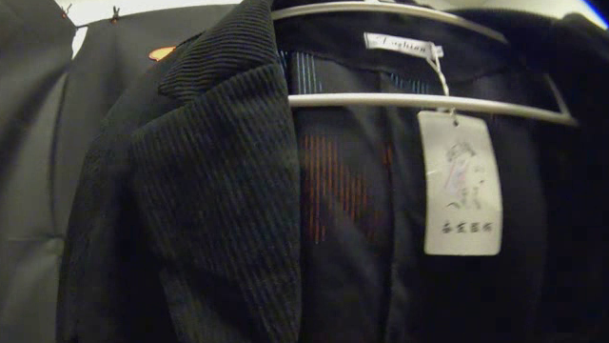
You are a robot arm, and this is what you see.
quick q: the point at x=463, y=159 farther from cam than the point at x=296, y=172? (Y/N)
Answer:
Y
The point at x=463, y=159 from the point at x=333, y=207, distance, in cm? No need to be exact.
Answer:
approx. 8 cm
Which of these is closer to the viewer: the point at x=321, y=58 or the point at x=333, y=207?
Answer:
the point at x=333, y=207
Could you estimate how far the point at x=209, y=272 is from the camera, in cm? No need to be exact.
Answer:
approx. 11 cm
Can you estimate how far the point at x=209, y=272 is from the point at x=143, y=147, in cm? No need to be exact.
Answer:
approx. 8 cm
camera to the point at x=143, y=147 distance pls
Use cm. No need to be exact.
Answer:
approx. 13 cm
